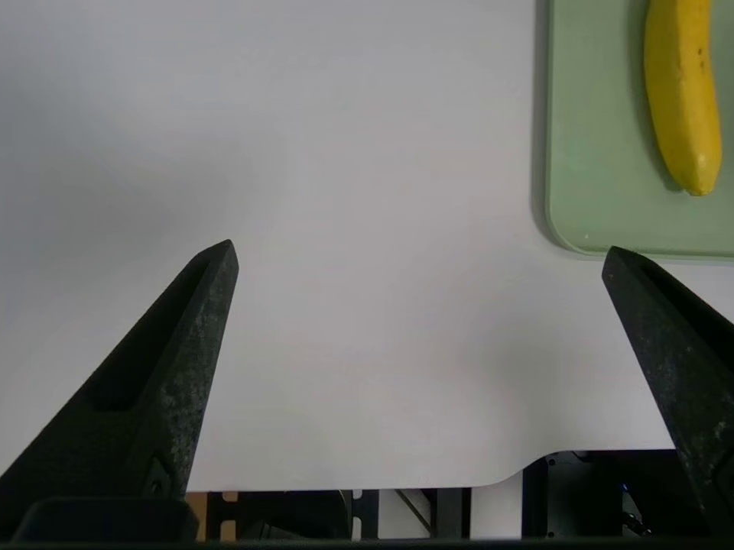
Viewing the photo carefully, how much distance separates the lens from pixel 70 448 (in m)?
0.07

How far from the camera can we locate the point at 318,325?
33.5cm

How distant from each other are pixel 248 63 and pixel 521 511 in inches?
16.81

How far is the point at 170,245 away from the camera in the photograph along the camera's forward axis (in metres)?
0.33

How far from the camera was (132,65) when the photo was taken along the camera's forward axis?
1.084 feet

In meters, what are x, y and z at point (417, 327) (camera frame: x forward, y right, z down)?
(0.342, 0.036, 0.036)

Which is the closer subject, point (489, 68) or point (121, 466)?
point (121, 466)

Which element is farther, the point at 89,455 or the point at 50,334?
the point at 50,334

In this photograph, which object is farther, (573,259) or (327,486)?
(573,259)

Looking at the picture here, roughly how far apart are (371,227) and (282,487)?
185mm

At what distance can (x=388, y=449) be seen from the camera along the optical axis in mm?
336

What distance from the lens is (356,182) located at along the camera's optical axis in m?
0.34

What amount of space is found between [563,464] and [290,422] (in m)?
0.27

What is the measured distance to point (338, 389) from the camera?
1.098 ft

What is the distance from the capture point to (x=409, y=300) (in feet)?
1.12

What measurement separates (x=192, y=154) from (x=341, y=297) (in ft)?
0.45

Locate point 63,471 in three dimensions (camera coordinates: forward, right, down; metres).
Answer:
(0.066, -0.040, 0.026)
